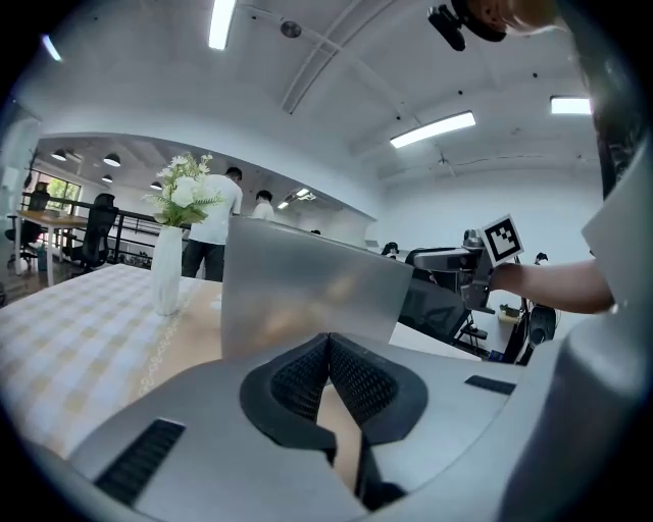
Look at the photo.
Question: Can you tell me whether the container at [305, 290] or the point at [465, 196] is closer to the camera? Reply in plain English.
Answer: Of the container at [305, 290] and the point at [465, 196], the one in front from the camera's view is the container at [305, 290].

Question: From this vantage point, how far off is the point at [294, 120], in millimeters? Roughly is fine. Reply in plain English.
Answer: Measured from the camera, the point at [294, 120] is 2512mm away.

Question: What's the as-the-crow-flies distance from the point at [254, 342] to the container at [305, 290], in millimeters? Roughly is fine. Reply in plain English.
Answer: As the crow flies, the point at [254, 342] to the container at [305, 290] is 87mm.

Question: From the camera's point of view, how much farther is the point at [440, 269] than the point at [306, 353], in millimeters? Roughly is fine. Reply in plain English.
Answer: The additional distance from the camera to the point at [440, 269], beyond the point at [306, 353], is 141mm.

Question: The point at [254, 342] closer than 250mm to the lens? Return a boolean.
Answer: true

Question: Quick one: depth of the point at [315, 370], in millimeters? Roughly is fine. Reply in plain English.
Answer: From where the picture was taken, the point at [315, 370] is about 87mm away.

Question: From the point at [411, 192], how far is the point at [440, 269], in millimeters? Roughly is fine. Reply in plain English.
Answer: The point at [440, 269] lies at a distance from the point at [411, 192] of about 4245mm.

